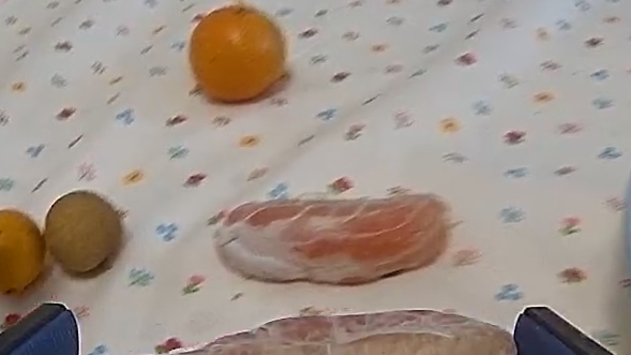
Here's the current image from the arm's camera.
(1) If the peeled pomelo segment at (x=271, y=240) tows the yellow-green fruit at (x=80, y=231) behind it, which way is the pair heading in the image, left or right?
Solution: right
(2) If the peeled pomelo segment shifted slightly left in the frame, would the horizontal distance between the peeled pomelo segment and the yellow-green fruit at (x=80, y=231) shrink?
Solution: yes
